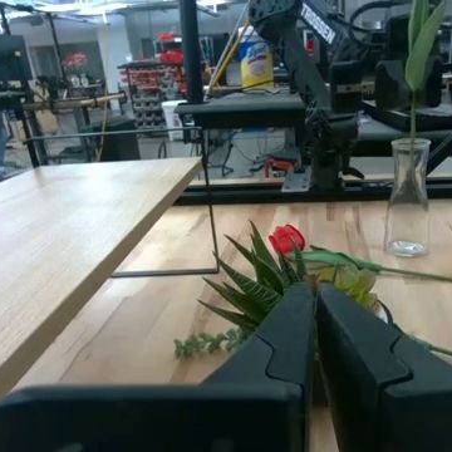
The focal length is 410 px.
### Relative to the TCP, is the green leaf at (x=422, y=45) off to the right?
Yes.

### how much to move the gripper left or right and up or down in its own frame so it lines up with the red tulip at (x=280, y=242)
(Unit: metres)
0.007 to the left, 0.150 down

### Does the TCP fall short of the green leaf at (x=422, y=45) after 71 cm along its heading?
No.

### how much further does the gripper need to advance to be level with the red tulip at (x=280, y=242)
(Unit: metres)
0.418

